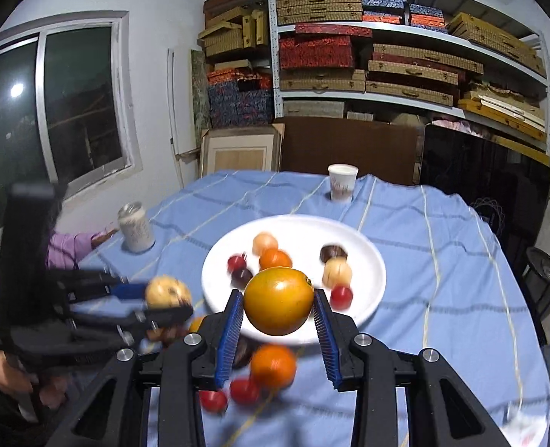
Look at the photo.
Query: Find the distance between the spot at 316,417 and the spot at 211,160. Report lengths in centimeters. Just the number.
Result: 168.8
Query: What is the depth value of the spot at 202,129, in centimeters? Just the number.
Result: 169.5
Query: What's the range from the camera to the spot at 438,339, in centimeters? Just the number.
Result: 21.1
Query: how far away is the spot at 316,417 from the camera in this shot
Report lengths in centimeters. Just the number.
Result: 16.0
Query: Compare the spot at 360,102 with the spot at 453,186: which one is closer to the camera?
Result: spot at 453,186
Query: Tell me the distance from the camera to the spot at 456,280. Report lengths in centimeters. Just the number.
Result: 28.7
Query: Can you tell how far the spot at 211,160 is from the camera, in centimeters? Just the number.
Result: 163.4
